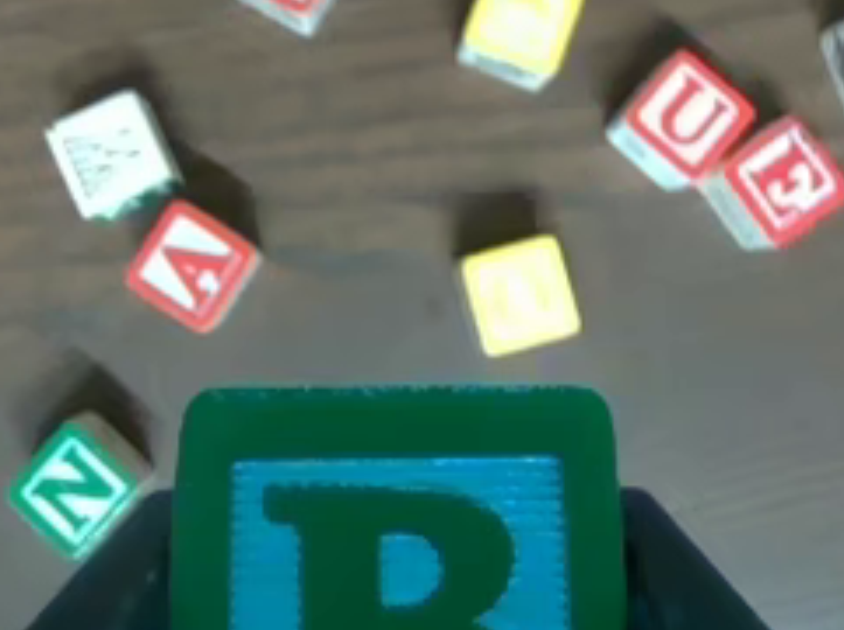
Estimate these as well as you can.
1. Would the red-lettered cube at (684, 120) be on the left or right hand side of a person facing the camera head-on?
left
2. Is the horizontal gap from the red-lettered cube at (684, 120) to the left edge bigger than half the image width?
yes
